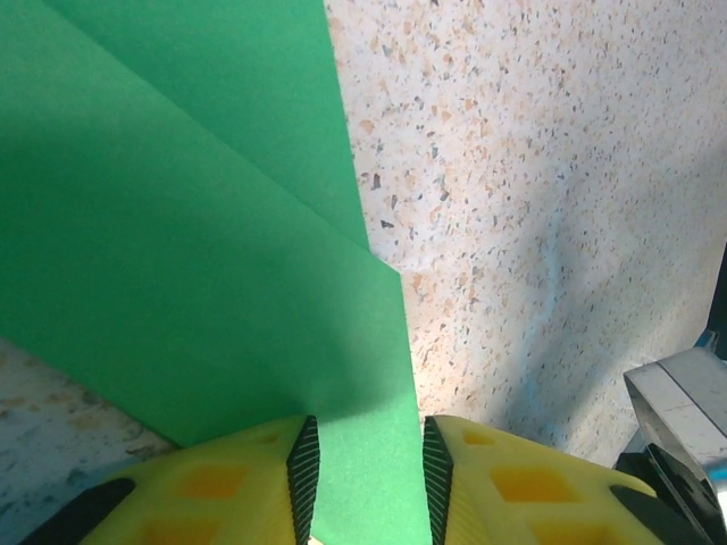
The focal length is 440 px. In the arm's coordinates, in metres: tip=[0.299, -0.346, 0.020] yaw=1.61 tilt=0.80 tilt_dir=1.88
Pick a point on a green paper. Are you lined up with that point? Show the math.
Green paper: at (165, 275)
Going straight down, the gripper lands at: (335, 412)
Error right in the picture ≈ -0.032 m
Error up in the picture ≈ 0.039 m
Picture right, in the arm's axes = (cos(yaw), sin(yaw)) = (cos(1.61), sin(1.61)) = (-0.039, 0.999)
Picture up, in the arm's axes = (-sin(yaw), cos(yaw)) = (-0.999, -0.039)
Move = error right × picture right + error up × picture up = -0.032 × (-0.039, 0.999) + 0.039 × (-0.999, -0.039) = (-0.038, -0.033) m
Goal = tip + move = (0.299, -0.346) + (-0.038, -0.033) = (0.261, -0.379) m
Distance to move = √((-0.038)² + (-0.033)²) = 0.050 m
Lined up (within 0.02 m)? 0.050 ≥ 0.02, so no
